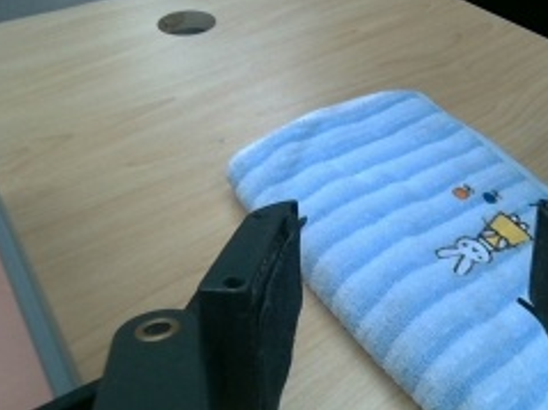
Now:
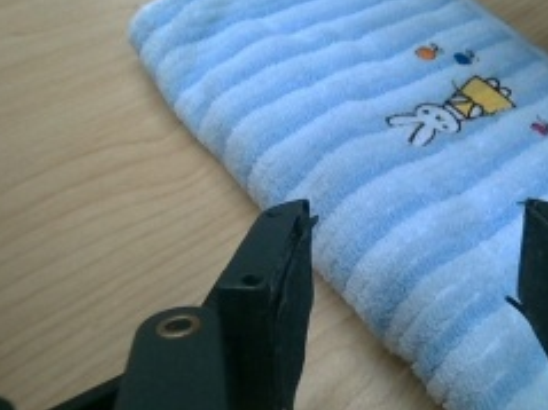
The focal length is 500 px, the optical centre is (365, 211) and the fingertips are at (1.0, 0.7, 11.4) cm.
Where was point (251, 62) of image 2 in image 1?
[327, 202]
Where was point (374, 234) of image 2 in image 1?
[437, 350]
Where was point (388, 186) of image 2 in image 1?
[443, 311]
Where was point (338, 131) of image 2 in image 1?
[401, 264]
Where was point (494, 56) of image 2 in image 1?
[513, 195]
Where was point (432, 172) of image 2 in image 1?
[474, 298]
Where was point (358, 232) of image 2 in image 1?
[424, 348]
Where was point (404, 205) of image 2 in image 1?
[457, 326]
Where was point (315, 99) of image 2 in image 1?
[380, 235]
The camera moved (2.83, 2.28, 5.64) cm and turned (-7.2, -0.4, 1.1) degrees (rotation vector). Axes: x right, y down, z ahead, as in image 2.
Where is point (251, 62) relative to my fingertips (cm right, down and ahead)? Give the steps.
Same point in image 1: (327, 202)
Lens distortion: small
With the camera's turn undone = (327, 202) rotated by (7.2, 0.4, -1.1) degrees = (329, 139)
Disparity in x = 329 − 251 = 78 px
Pixels from centre = 329 − 365 = -36 px
Depth = (focal length × move right − pixels from centre × move ahead) ÷ disparity = (500 × 2.83 − (-36) × 5.64) ÷ 78 = (1415 − (-203.04)) ÷ 78 = 1618.04 ÷ 78 = 20.7 cm
Right of the camera = (x − centre x) × depth ÷ focal length = (251 − 365) × 20.7 ÷ 500 = -4.7 cm
Down from the camera = (y − centre y) × depth ÷ focal length = (62 − 211) × 20.7 ÷ 500 = -6.2 cm
Offset = (right, down, depth) − fingertips = (-4.7, -6.2, 20.7) − (1.0, 0.7, 11.4) = (-5.7, -6.9, 9.3) cm
Would the fingertips close on that exact spot? no
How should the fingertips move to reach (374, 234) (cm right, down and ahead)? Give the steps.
Same point in image 1: (437, 350)
Lens distortion: small
With the camera's turn undone = (437, 350) rotated by (7.2, 0.4, -1.1) degrees = (441, 283)
Disparity in x = 441 − 374 = 67 px
Pixels from centre = 441 − 365 = 76 px
Depth = (focal length × move right − pixels from centre × move ahead) ÷ disparity = (500 × 2.83 − 76 × 5.64) ÷ 67 = (1415 − 428.64) ÷ 67 = 986.36 ÷ 67 = 14.7 cm
Right of the camera = (x − centre x) × depth ÷ focal length = (374 − 365) × 14.7 ÷ 500 = 0.3 cm
Down from the camera = (y − centre y) × depth ÷ focal length = (234 − 211) × 14.7 ÷ 500 = 0.7 cm
Offset = (right, down, depth) − fingertips = (0.3, 0.7, 14.7) − (1.0, 0.7, 11.4) = (-0.7, 0.0, 3.3) cm
Would the fingertips close on that exact spot? no
